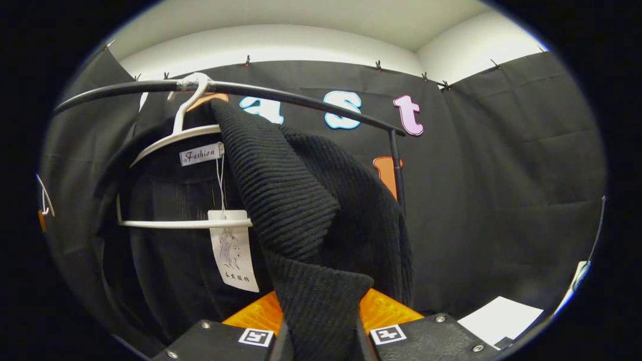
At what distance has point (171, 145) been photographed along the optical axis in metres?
0.166

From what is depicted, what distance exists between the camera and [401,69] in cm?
181.0

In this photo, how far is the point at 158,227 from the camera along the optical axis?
15.3 cm

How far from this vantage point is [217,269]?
17.0cm

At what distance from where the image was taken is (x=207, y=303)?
15.8cm

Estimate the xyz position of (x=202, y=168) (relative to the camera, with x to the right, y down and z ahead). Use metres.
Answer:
(-0.125, -0.016, 0.175)

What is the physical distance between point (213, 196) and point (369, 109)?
1.011m

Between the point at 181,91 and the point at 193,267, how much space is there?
0.808ft

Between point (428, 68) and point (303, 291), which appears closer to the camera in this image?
point (303, 291)

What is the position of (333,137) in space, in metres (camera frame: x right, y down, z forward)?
(0.063, -0.240, 0.919)

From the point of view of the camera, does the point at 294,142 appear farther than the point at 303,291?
Yes

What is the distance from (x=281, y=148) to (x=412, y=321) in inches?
5.37

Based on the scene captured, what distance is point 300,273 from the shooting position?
0.085 meters

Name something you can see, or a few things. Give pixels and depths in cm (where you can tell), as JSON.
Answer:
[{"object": "small white neck label", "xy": [202, 154], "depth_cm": 17.2}, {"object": "black rail", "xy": [291, 96], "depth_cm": 26.4}, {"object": "white paper swing tag", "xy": [233, 252], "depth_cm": 17.2}, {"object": "white hanger", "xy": [184, 135]}]

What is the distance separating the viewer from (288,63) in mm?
973

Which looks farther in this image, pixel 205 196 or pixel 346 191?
pixel 205 196

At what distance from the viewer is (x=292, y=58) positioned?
1.608 m

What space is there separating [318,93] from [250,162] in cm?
100.2
